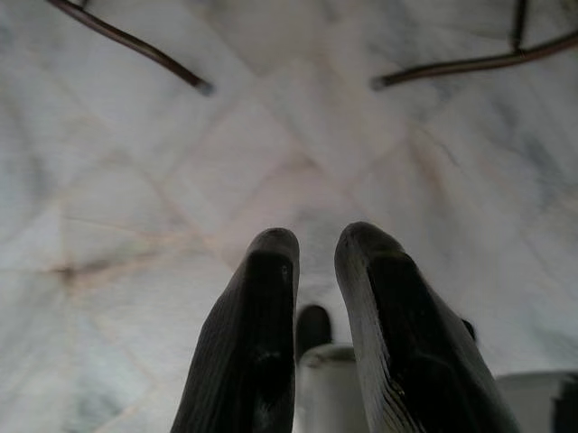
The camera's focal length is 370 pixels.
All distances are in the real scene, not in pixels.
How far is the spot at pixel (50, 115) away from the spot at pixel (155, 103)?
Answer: 24.1 cm
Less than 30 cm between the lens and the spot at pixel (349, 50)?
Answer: no
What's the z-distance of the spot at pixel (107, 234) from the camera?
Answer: 68.1 cm
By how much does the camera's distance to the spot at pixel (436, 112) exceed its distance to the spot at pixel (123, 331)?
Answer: 14.1 cm
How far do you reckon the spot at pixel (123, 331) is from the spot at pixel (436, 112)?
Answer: 76.3 cm
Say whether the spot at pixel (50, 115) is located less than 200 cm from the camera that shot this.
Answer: yes
